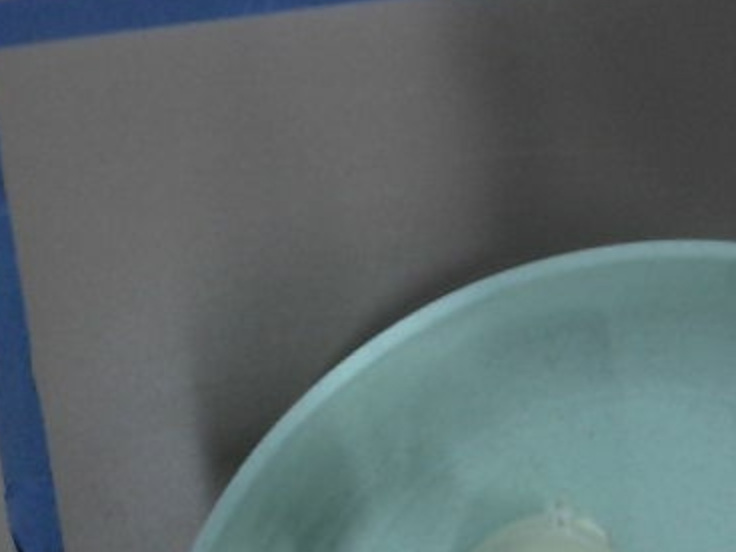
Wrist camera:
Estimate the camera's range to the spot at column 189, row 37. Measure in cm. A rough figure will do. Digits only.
19

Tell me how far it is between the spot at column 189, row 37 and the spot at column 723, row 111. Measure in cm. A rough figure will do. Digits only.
11

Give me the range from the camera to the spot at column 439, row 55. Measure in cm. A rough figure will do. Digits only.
19

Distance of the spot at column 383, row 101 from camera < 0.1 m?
Nope

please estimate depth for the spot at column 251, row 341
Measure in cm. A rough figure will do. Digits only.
19

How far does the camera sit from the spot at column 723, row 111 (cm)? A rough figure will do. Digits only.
19

